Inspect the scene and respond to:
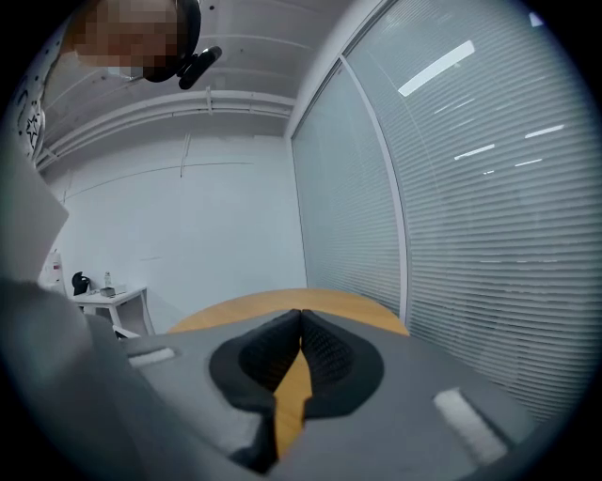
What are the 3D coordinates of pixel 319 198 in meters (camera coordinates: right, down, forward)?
(0.143, -0.340, 1.170)

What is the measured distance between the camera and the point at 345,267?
928 mm

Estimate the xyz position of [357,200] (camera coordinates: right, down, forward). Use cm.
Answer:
(32.3, -22.3, 78.1)

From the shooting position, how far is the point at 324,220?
112.2 cm

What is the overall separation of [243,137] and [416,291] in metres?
2.387

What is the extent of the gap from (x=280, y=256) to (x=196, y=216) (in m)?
1.060

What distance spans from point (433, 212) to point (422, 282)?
280 mm

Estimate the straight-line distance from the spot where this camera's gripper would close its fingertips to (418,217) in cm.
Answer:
61.5

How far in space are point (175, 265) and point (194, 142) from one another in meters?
1.585

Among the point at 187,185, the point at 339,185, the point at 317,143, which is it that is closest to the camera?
the point at 339,185

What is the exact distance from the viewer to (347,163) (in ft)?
2.684

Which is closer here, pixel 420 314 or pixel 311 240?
pixel 420 314

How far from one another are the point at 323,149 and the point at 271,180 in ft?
2.810

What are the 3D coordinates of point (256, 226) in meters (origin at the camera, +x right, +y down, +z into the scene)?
(-0.520, -0.134, 1.551)

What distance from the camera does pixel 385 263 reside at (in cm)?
64.4

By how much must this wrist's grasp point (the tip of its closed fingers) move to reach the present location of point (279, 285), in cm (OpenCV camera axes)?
(-24.9, 47.4, 144.4)

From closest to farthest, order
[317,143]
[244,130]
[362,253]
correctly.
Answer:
1. [362,253]
2. [317,143]
3. [244,130]

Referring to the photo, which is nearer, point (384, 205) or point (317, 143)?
point (384, 205)

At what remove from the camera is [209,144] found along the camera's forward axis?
57.82 inches

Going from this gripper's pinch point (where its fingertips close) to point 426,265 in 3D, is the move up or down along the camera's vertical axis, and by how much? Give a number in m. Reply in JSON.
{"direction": "down", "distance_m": 0.053}

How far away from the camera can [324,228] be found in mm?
1140

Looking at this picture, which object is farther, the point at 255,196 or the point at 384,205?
the point at 255,196

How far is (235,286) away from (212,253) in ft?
1.422

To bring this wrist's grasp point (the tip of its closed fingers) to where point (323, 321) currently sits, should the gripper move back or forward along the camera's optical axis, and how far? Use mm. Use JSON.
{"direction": "back", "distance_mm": 18}

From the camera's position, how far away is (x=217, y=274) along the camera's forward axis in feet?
4.441

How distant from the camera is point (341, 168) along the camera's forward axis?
875 mm

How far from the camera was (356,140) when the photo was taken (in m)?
0.720
